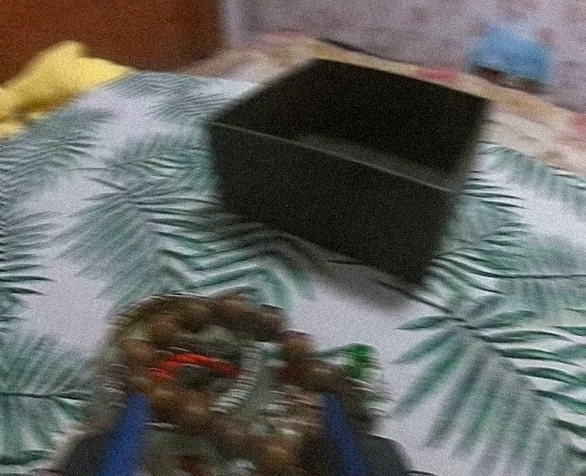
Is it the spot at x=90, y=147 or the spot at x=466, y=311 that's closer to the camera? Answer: spot at x=466, y=311
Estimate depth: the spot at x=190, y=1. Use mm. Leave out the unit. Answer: 1271
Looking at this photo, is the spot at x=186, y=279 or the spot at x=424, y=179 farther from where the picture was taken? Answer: spot at x=424, y=179
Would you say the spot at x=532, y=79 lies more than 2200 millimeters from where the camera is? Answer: Nope
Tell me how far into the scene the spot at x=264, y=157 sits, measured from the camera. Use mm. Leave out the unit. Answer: 210
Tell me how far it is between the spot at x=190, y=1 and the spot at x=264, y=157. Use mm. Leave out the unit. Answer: 1338
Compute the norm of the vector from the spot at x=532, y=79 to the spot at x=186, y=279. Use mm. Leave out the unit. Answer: 1935
